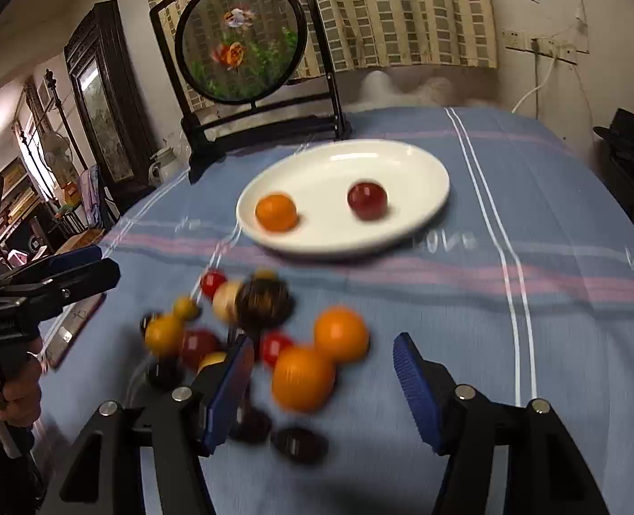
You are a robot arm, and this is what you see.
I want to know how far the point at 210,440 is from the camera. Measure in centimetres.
The point at 210,440 appears at a camera distance of 6.0 centimetres.

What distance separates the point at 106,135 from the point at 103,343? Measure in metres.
The straight-line distance between the point at 106,135 and the point at 103,343 is 1.726 metres.

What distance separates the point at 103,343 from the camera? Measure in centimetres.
The distance between the lens and the point at 103,343 is 25.4 centimetres.

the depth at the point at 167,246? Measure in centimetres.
The estimated depth of the point at 167,246 from the camera is 37.4 centimetres.

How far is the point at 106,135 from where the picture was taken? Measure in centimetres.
The point at 106,135 lies at roughly 125.7 centimetres from the camera.

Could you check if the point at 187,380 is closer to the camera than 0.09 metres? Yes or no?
No

